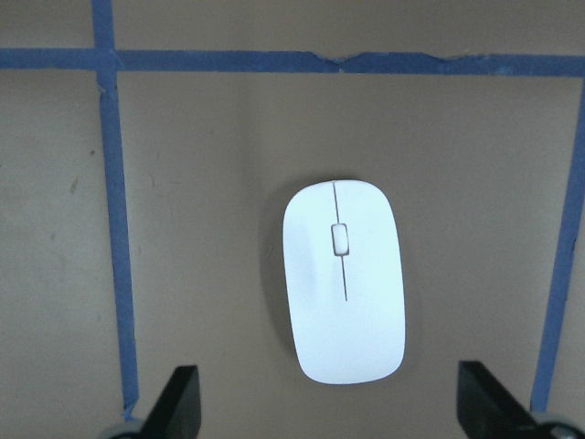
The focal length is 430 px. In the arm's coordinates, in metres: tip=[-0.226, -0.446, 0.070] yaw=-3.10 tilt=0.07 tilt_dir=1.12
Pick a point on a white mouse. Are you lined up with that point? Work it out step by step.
White mouse: pixel (343, 293)
Going straight down, the gripper lands at: (321, 315)
Offset right in the picture ≈ 0.011 m
Offset up in the picture ≈ 0.013 m
Picture right, in the arm's axes = (cos(yaw), sin(yaw)) = (cos(-3.10), sin(-3.10)) = (-0.999, -0.042)
Picture up, in the arm's axes = (-sin(yaw), cos(yaw)) = (0.042, -0.999)
Move = offset right × picture right + offset up × picture up = 0.011 × (-0.999, -0.042) + 0.013 × (0.042, -0.999) = (-0.010, -0.013) m
New position = tip + move = (-0.226, -0.446) + (-0.010, -0.013) = (-0.236, -0.459) m
Length of the move = √((-0.010)² + (-0.013)²) = 0.016 m
Lined up (within 0.02 m)? 0.016 < 0.02, so yes
